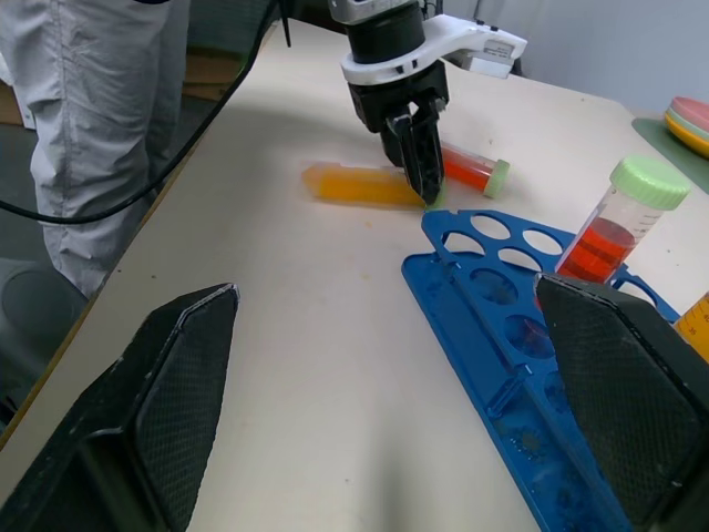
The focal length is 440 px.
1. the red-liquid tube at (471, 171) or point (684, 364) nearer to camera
Point (684, 364)
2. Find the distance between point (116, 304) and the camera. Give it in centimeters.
22.9 cm
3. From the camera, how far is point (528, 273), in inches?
10.3 in
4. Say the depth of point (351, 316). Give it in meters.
0.257 m
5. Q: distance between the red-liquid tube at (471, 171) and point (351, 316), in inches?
7.8 in
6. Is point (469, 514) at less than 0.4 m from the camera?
Yes
